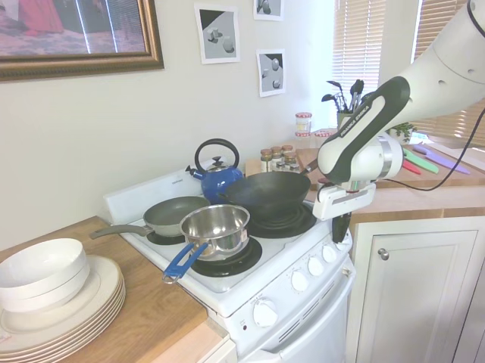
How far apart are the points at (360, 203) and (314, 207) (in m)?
0.144
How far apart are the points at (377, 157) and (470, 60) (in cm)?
24.0
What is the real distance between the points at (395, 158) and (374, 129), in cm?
14.1
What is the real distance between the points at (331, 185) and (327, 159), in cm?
14.1
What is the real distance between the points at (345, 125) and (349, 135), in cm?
2.6
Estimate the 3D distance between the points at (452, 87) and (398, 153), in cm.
20.4
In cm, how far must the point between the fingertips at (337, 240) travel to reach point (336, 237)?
1.6
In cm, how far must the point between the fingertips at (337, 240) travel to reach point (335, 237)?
1.7
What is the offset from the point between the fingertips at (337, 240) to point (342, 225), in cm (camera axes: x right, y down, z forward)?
0.2, -4.7, -3.3
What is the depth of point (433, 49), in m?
0.435
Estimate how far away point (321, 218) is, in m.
0.735
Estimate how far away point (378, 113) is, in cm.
49.5
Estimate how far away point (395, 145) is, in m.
0.615
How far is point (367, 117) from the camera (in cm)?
51.8
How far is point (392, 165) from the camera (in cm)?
61.2
